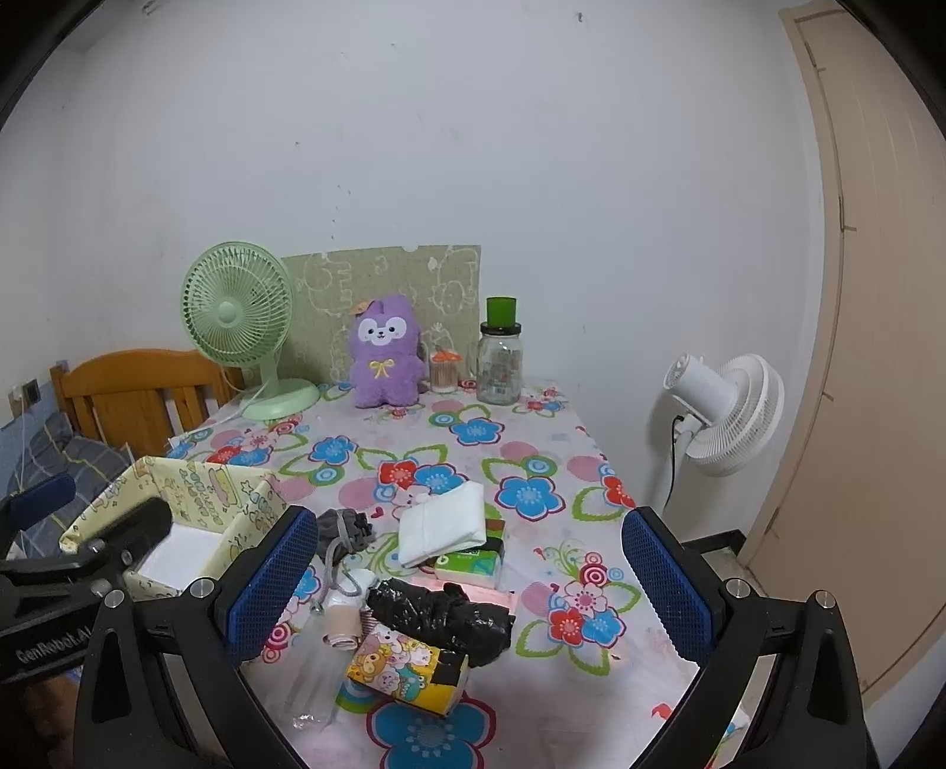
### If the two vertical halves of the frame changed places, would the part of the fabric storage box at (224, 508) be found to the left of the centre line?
No

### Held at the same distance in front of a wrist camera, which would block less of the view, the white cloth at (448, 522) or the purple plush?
The white cloth

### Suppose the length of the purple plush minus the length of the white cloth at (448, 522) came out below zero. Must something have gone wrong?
Yes

